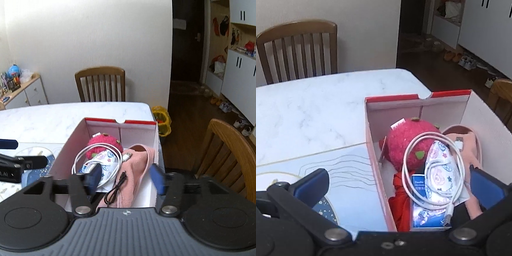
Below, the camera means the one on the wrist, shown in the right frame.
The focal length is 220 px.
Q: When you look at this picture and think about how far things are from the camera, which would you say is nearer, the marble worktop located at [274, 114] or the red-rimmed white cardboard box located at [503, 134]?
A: The red-rimmed white cardboard box.
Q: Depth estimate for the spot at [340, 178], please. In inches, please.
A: 14.2 in.
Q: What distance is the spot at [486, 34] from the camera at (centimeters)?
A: 192.7 cm.
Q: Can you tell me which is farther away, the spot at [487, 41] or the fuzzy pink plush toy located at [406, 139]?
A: The spot at [487, 41].
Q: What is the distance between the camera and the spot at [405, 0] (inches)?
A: 101.5 in.
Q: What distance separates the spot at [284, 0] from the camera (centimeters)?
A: 90.9 cm.
